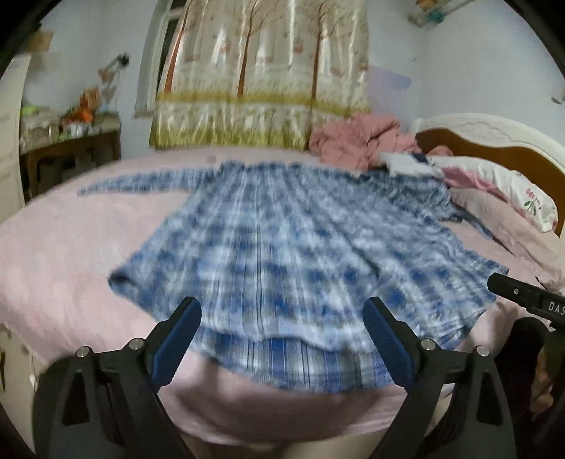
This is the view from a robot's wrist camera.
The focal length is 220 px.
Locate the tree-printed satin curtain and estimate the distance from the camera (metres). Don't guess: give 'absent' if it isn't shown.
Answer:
x=261, y=71, 1.164 m
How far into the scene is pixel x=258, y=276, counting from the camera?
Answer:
It's about 0.224 m away.
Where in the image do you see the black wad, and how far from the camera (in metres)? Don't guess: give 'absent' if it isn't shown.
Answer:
absent
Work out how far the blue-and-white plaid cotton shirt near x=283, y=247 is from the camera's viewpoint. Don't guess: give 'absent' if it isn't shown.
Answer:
Depth: 0.288 m.
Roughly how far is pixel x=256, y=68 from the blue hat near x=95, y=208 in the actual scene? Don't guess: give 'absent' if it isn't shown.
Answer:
absent
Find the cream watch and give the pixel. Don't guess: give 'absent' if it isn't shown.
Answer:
absent
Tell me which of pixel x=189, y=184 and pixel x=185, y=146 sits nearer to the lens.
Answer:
It's pixel x=189, y=184.
